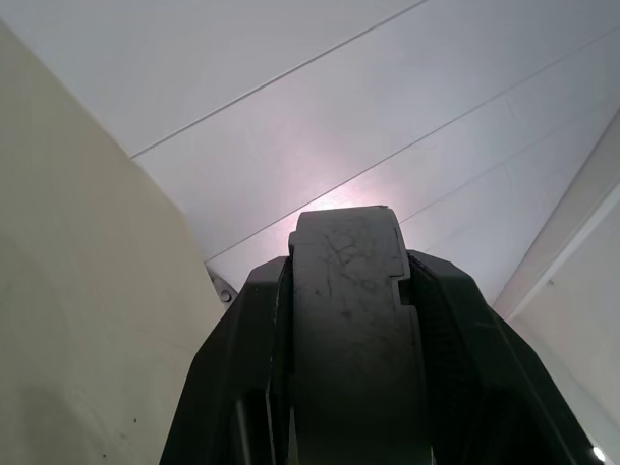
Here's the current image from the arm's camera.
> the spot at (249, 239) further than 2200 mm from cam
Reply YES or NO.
NO
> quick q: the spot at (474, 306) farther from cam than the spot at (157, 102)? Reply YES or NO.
NO
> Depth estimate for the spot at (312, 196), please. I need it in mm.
approximately 905 mm
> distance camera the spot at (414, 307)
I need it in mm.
approximately 84 mm
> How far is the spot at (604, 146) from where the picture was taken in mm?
approximately 1068 mm
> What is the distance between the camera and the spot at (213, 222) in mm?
approximately 850 mm
